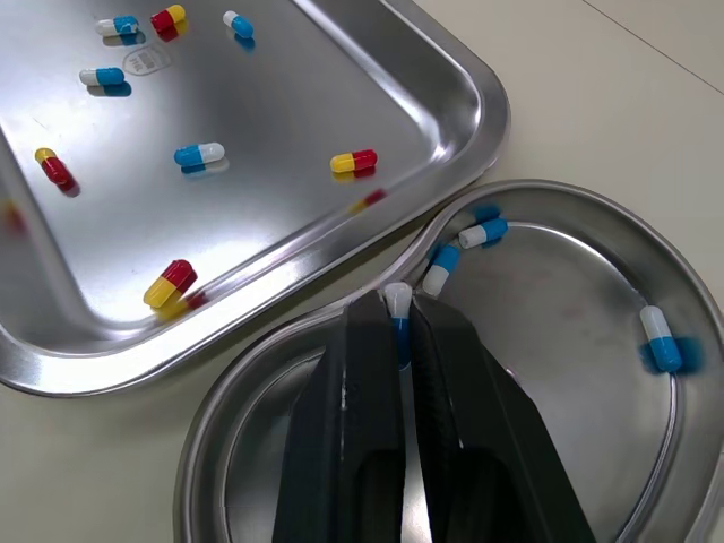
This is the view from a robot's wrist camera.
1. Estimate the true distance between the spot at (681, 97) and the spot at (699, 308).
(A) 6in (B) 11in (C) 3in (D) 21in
A
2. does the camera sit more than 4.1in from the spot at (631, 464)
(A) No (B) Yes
B
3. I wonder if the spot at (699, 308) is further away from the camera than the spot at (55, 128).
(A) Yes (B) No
B
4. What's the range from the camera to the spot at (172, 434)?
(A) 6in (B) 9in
A
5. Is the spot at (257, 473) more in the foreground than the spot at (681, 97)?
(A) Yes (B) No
A
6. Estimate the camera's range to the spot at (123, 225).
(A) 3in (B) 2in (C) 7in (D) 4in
C
